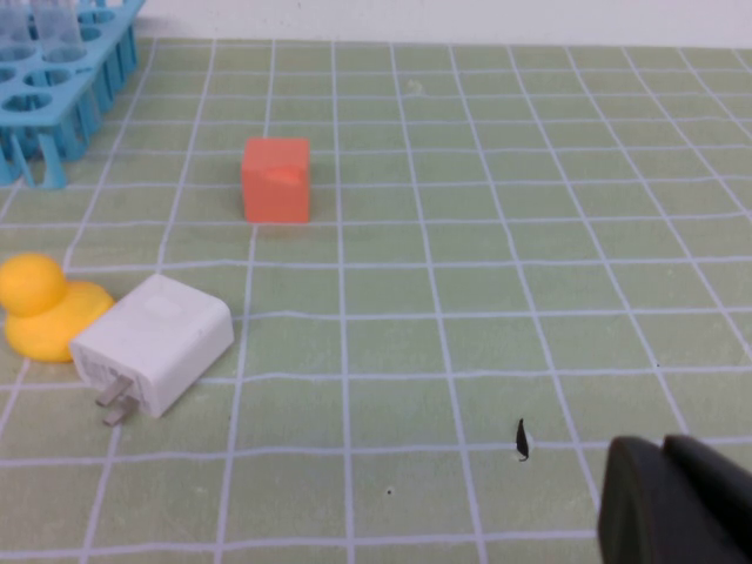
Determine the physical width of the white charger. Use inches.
2.6 in
